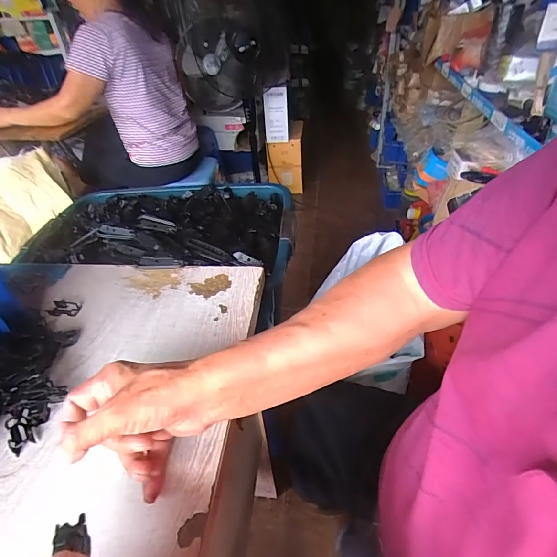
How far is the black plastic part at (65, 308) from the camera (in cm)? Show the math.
Edges: (44, 310), (80, 310)
Actual size ≈ 4.9 cm
Apparent size = 80 − 44 = 36 px
Focal length ≈ 370 px
Depth = focal length × actual size ÷ apparent size = 370 × 4.9 ÷ 36 = 50.4 cm
